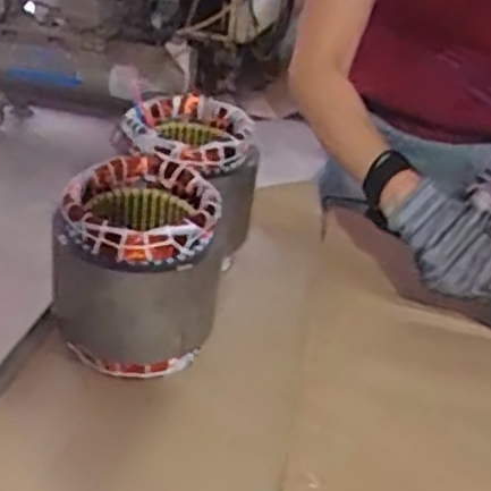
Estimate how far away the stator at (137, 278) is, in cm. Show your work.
Opposite edges: (137, 152), (137, 378)
Physical size ≈ 21.0 cm
Size in pixels = 378 - 152 = 226 px
Focal length ≈ 770 px
Distance = focal length × physical size / size in pixels = 770 × 21.0 / 226 = 71.5 cm
